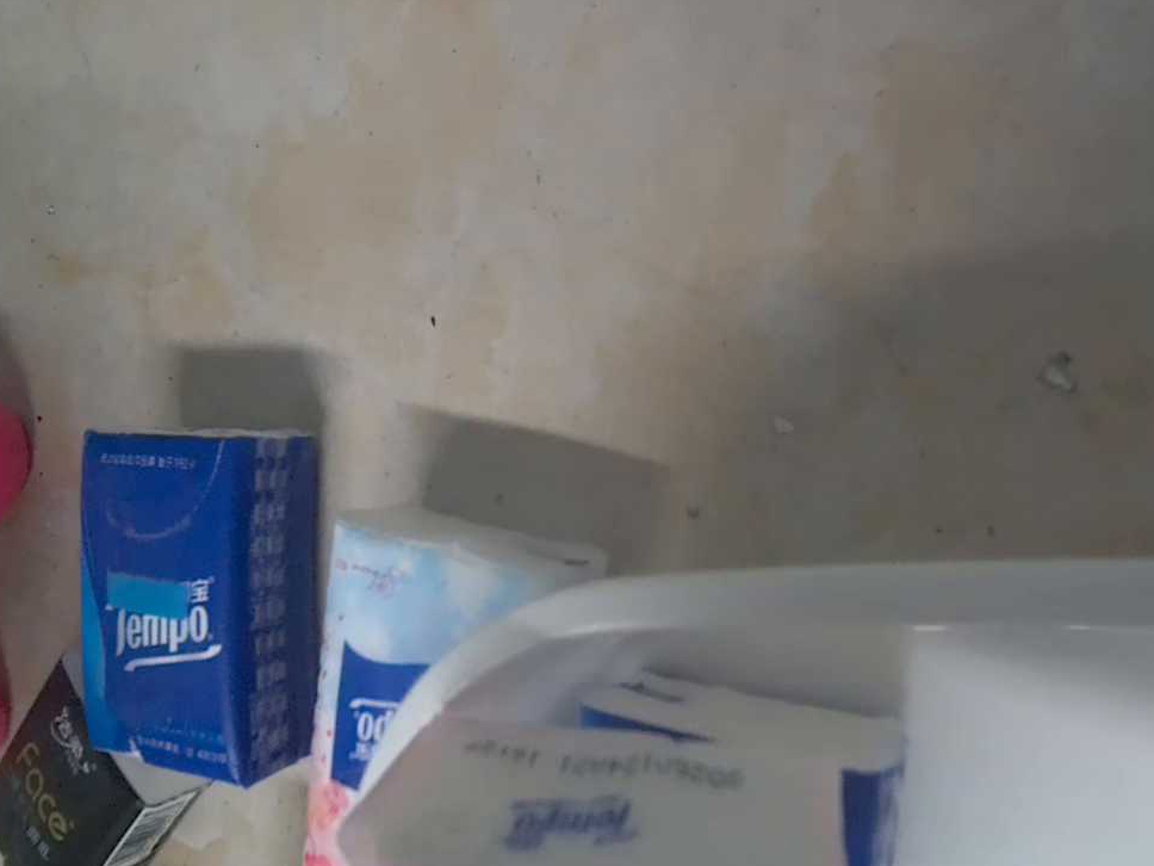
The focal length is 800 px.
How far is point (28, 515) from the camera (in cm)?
24.1
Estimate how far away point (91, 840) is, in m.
0.201
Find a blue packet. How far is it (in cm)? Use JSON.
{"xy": [193, 507], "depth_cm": 17.2}
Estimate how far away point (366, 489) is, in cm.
18.8
